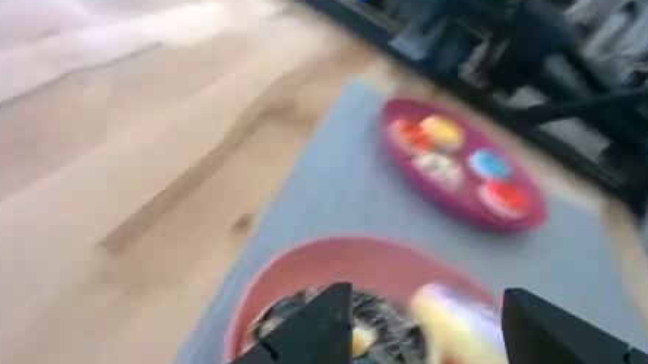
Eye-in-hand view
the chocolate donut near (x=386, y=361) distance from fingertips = 7.8 cm
